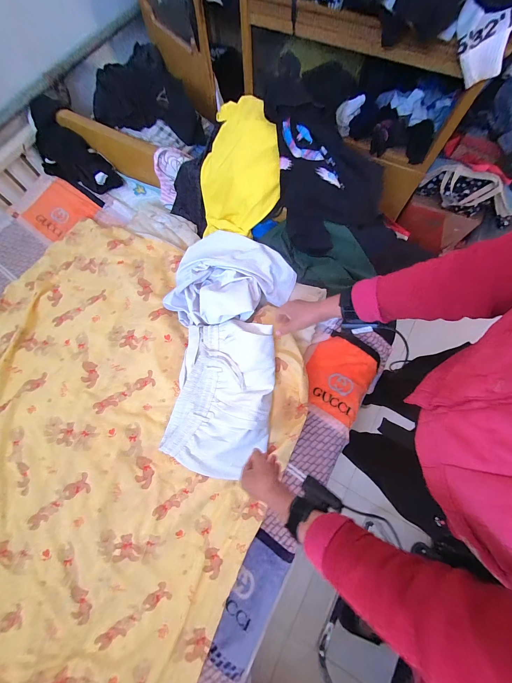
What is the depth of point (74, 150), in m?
0.870
